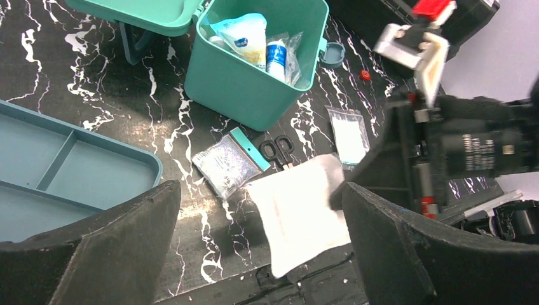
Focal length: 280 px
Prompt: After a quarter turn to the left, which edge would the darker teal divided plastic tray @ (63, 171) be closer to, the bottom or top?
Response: bottom

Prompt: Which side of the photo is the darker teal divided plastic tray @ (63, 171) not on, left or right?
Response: right

